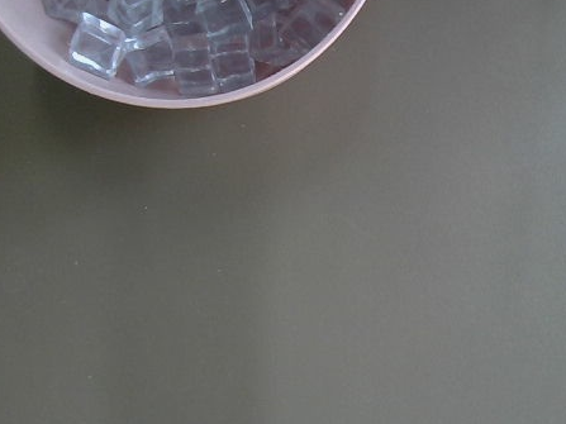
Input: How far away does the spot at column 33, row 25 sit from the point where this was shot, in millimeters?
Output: 296 mm
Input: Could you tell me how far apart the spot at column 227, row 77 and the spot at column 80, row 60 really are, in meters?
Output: 0.071 m
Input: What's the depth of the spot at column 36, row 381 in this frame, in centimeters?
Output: 37.0 cm
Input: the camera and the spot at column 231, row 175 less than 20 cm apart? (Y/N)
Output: N
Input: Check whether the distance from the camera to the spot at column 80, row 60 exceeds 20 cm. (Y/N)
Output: Y
